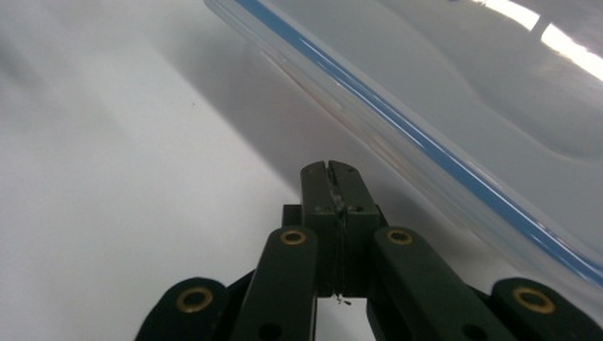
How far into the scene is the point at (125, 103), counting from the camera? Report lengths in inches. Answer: 6 in
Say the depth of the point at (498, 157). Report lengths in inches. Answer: 6 in
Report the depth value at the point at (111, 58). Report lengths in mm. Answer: 176 mm
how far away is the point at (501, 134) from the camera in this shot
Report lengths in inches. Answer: 6 in
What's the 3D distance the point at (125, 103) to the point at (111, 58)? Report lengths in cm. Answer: 4 cm
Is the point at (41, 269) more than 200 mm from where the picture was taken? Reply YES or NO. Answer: NO
